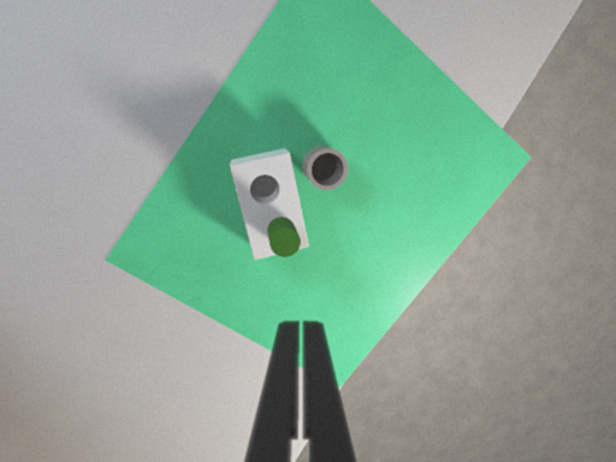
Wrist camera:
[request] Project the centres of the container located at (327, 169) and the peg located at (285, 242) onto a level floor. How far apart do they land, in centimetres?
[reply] 6.9
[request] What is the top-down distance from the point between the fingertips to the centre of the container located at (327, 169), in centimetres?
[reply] 6.1
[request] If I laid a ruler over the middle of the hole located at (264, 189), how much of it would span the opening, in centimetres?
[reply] 2.6
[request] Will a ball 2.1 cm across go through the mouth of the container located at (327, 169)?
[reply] yes
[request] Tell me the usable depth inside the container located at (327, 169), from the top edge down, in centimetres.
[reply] 2.8
